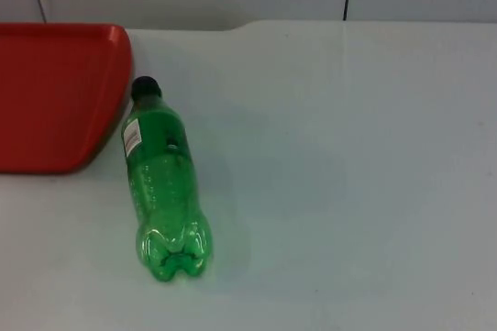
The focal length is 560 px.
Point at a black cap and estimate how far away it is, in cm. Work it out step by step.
Pixel: (145, 85)
Opposite edges: (131, 89), (158, 85)
Span in pixels = √((158 - 131)² + (89 - 85)²) = 27 px
Actual span ≈ 2.8 cm
Depth = focal length · actual span / span in pixels = 560 · 2.8 / 27 = 58.1 cm
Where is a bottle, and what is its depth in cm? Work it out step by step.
Pixel: (173, 238)
Opposite edges: (128, 182), (194, 173)
Span in pixels = √((194 - 128)² + (182 - 173)²) = 67 px
Actual span ≈ 5.8 cm
Depth = focal length · actual span / span in pixels = 560 · 5.8 / 67 = 48.5 cm
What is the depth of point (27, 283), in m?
0.476
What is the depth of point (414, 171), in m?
0.556
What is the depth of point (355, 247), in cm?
49.6
